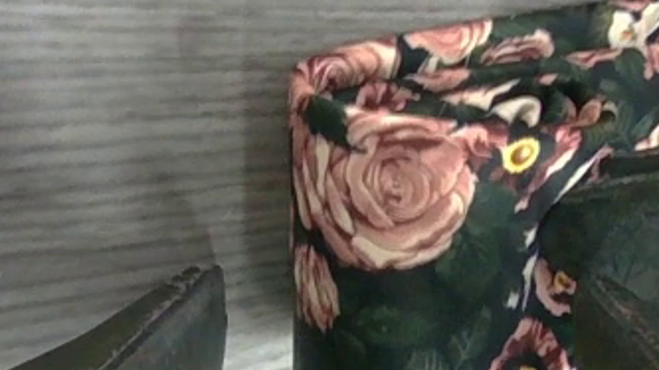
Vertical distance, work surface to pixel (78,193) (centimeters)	0.0
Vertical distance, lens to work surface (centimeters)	12.7
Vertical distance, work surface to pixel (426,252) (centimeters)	3.8
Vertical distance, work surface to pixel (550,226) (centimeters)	3.5
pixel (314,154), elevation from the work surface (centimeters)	2.2
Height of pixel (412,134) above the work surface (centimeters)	3.3
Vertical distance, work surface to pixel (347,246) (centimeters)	3.0
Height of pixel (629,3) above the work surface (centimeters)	0.0
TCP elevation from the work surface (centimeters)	2.0
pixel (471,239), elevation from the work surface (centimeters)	3.9
